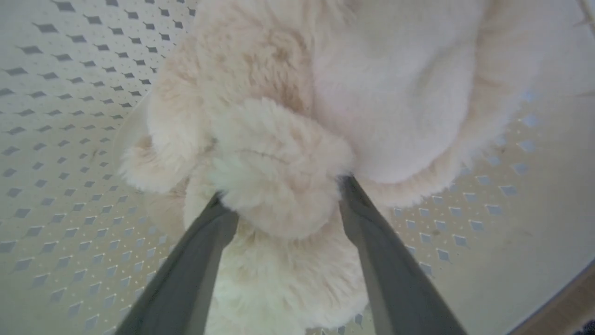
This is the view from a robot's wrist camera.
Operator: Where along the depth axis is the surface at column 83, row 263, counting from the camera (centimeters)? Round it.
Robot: 14
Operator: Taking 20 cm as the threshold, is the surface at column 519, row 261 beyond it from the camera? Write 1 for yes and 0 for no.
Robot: 0
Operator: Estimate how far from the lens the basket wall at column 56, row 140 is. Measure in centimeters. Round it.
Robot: 15
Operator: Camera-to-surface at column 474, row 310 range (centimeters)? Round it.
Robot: 10
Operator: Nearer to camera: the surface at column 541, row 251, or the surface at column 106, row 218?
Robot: surface at column 541, row 251
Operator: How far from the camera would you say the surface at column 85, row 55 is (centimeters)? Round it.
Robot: 12
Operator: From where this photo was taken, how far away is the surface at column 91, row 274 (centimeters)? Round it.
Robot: 14
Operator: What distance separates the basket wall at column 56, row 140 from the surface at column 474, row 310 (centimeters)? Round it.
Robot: 26
